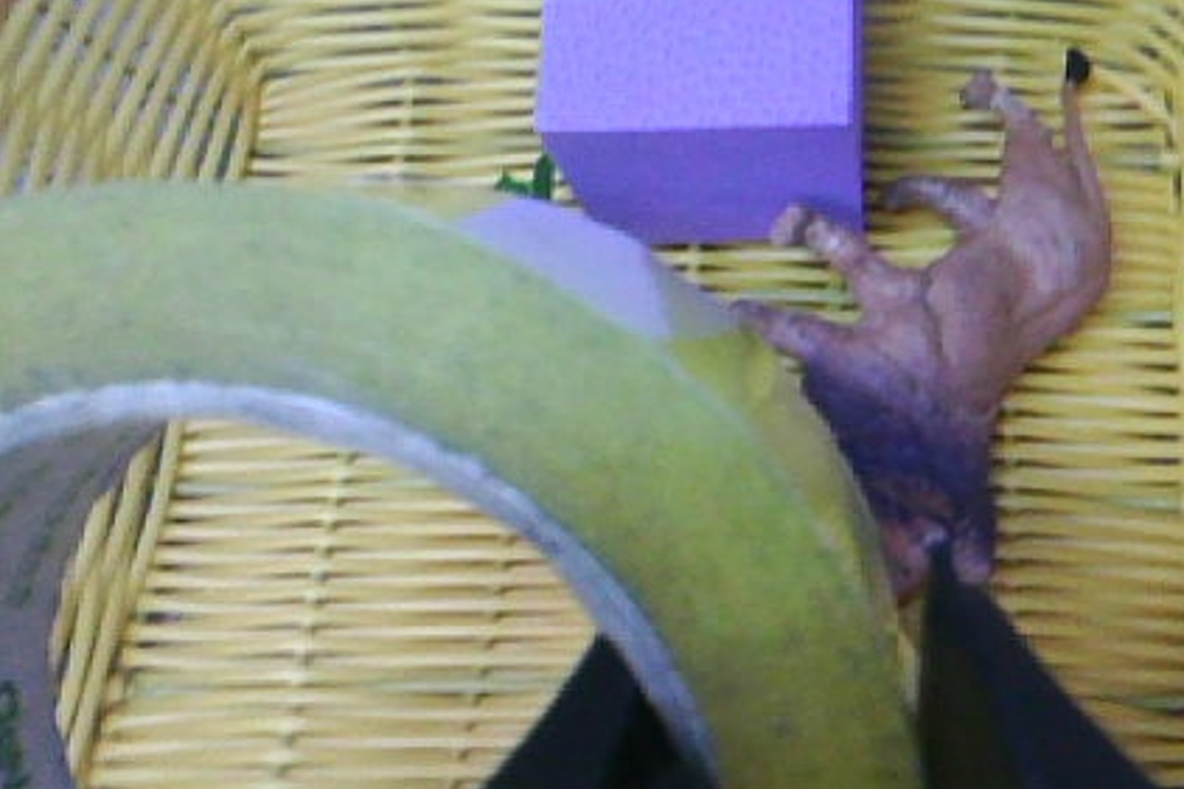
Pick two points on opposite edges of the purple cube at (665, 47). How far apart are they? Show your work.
True span ≈ 6.0 cm
Endpoints: (542, 47), (857, 47)
Span in the image = 857 - 542 = 315 px
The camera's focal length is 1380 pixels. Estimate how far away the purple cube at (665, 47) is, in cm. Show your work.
Distance = focal length · true span / span in the image = 1380 · 6.0 / 315 = 26.3 cm
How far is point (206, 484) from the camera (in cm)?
29.4
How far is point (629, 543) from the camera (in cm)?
9.1
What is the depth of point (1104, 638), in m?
0.27
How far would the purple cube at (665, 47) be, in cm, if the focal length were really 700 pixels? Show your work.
Distance = focal length · true span / span in the image = 700 · 6.0 / 315 = 13.3 cm
